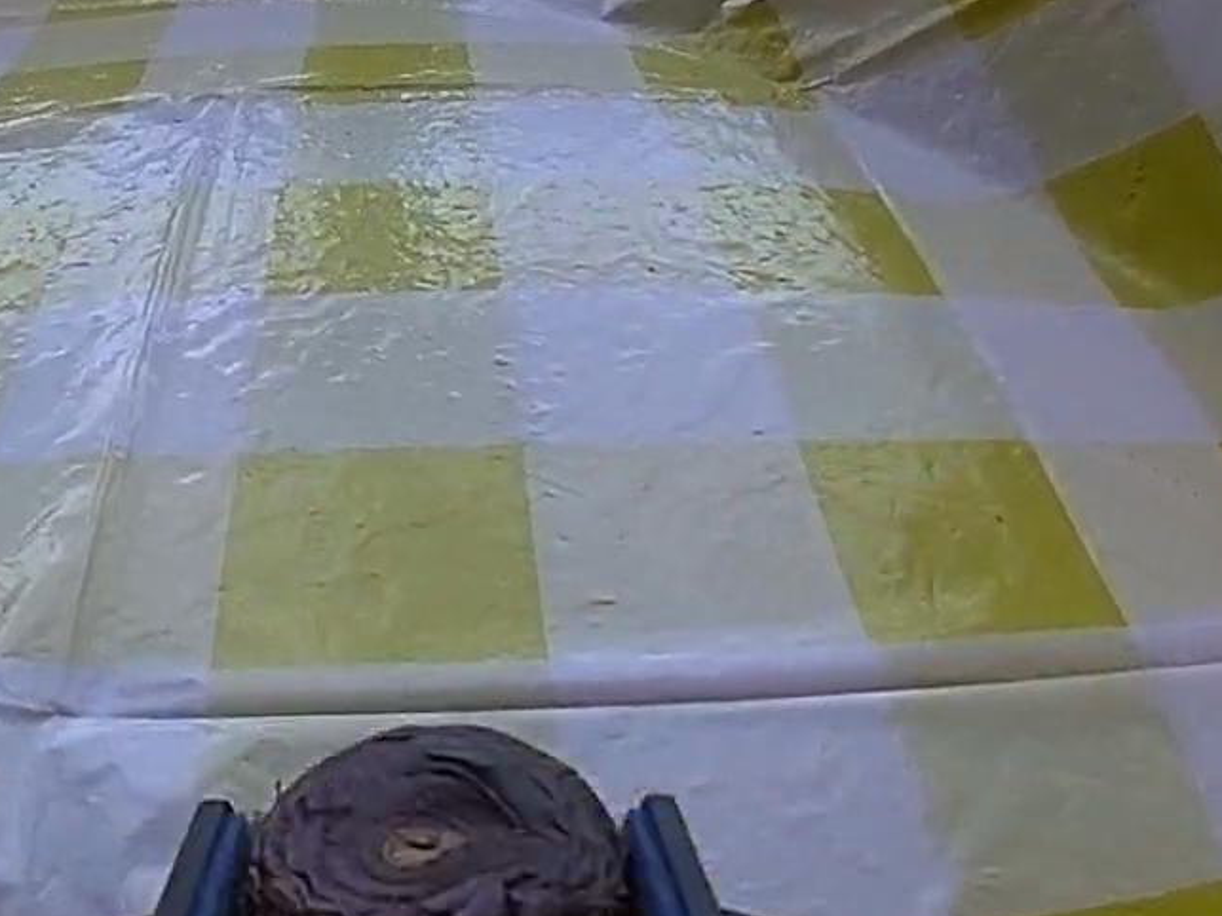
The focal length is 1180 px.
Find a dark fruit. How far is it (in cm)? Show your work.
Location: (430, 878)
Edge pixels: (241, 911), (622, 869)
Size in the image = √((622 - 241)² + (911 - 869)²) = 383 px
Real size ≈ 3.7 cm
Depth = focal length · real size / size in the image = 1180 · 3.7 / 383 = 11.4 cm
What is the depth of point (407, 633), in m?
0.202
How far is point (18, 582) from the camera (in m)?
0.210
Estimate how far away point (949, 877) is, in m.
0.165
